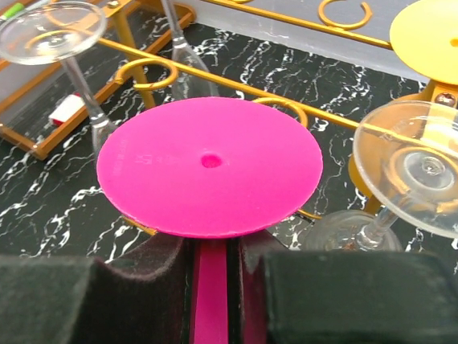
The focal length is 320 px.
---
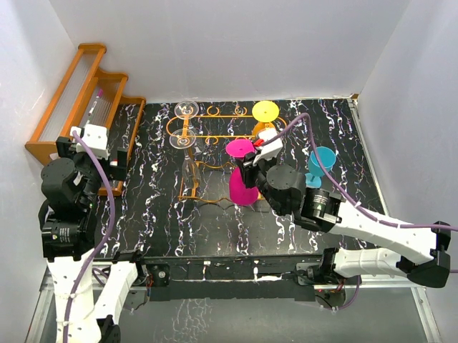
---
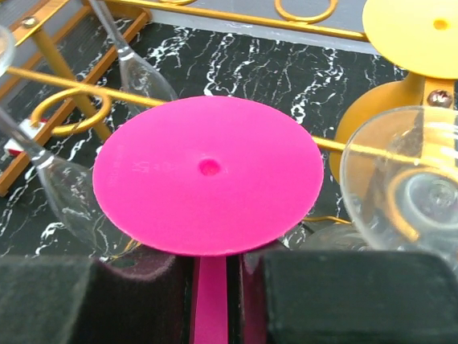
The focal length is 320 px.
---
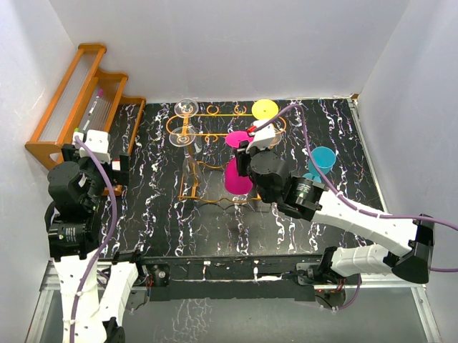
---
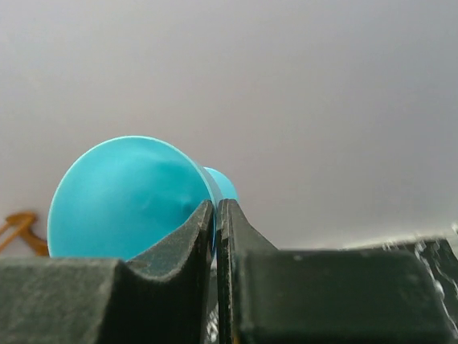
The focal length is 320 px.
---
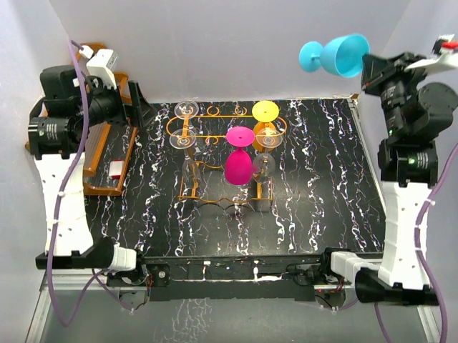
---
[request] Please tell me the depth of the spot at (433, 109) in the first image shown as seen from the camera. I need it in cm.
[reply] 15
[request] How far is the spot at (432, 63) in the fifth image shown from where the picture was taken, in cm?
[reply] 52
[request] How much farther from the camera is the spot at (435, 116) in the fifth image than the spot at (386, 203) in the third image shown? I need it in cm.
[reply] 47
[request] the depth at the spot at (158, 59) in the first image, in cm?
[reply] 19
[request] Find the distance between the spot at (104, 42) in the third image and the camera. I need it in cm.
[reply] 70
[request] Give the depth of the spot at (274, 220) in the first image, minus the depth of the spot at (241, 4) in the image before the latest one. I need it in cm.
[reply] -42
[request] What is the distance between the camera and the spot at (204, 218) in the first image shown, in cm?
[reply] 9
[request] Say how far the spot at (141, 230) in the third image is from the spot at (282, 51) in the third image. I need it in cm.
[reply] 61
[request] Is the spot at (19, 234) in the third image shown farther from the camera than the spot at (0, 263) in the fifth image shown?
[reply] yes
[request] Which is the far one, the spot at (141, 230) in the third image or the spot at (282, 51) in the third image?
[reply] spot at (282, 51) in the third image
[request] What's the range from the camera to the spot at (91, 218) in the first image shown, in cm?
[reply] 51
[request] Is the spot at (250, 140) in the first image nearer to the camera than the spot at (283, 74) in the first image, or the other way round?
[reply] spot at (250, 140) in the first image
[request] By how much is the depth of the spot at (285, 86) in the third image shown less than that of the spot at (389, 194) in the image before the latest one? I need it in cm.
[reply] 11
